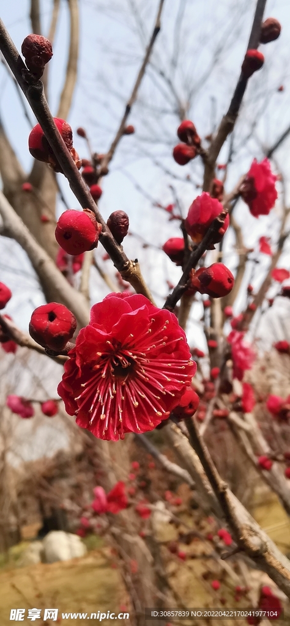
Let me know the depth of the dark red bud at column 36, row 53. Give it in m.
0.074
Which of the two, the red flower bud at column 44, row 147 or the cluster of buds at column 255, row 54, is further from the camera?
cluster of buds
Compute the depth of the blossom on branch at column 126, row 367 in camera coordinates. Give it in m.
0.104
Is the separation between the point at column 204, row 214 and the camera under 0.072 meters? Reply YES or NO.
NO
What is the depth value of the point at column 57, row 315, in m?
0.088
distance camera the point at column 262, row 178
Give it in m.
0.150
